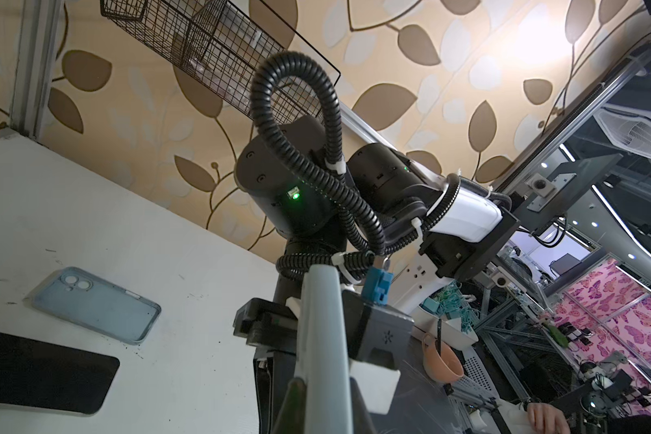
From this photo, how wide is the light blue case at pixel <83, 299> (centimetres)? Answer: Approximately 7.5 centimetres
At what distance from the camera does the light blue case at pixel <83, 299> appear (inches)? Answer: Approximately 16.1 inches
